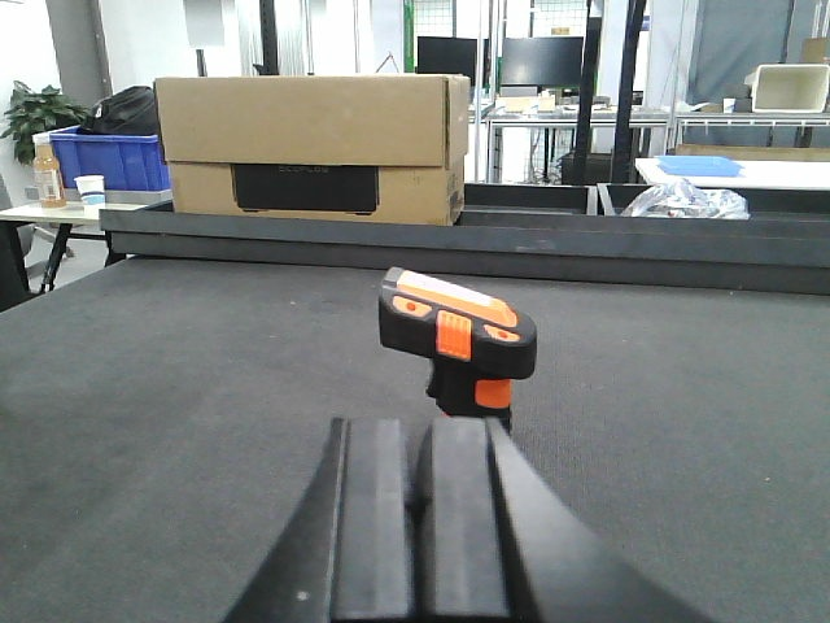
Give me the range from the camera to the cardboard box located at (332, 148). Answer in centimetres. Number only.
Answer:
101.5
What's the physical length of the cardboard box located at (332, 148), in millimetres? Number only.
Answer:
498
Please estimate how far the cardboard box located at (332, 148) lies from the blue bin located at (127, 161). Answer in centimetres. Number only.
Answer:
104.7
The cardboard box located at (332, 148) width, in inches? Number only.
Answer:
8.7
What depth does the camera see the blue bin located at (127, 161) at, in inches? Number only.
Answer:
71.1
